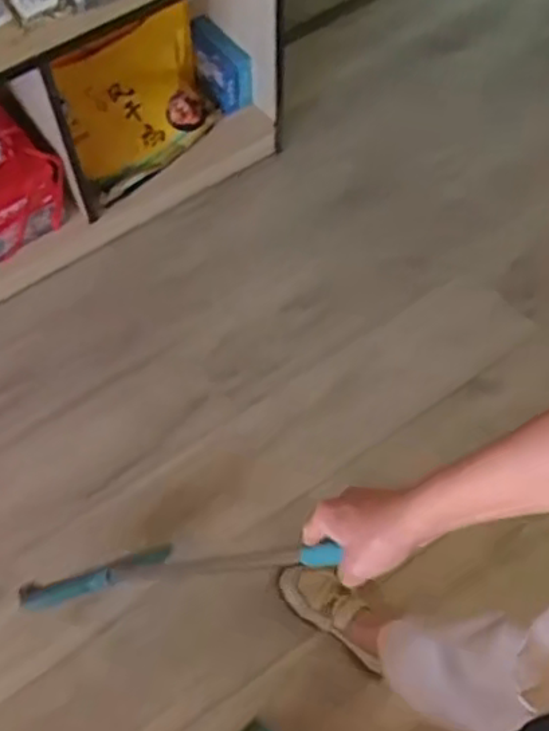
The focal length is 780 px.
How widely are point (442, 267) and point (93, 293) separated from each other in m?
0.792

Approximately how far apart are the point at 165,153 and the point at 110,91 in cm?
18.3

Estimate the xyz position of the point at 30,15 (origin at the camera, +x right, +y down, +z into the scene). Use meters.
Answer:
(-0.422, -0.605, 1.326)

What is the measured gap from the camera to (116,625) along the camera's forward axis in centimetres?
126.0

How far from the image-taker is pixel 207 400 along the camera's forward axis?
5.305 ft

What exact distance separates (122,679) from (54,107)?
1.037 meters

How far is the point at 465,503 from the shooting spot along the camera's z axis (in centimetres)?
52.3

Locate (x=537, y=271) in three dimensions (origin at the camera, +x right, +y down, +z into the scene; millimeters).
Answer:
(582, -209, 1765)

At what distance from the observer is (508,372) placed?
5.811ft

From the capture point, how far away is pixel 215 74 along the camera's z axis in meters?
1.827

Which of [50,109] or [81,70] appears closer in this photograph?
[50,109]

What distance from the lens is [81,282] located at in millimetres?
1763

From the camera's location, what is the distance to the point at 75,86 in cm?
166.6

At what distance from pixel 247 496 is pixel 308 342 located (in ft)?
1.291

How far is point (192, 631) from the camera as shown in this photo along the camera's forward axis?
1.300 m

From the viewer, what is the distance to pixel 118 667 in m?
1.269

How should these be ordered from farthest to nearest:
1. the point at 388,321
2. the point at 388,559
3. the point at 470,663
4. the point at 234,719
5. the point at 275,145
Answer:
the point at 275,145 → the point at 388,321 → the point at 234,719 → the point at 470,663 → the point at 388,559

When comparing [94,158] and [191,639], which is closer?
[191,639]

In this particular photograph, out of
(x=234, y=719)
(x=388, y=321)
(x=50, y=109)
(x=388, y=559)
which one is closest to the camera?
(x=388, y=559)

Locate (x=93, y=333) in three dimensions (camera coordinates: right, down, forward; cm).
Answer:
(-41.9, -7.5, 178.3)

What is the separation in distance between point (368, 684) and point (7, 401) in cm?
93.5

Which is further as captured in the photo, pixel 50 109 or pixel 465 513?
pixel 50 109

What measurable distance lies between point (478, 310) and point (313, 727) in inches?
36.51
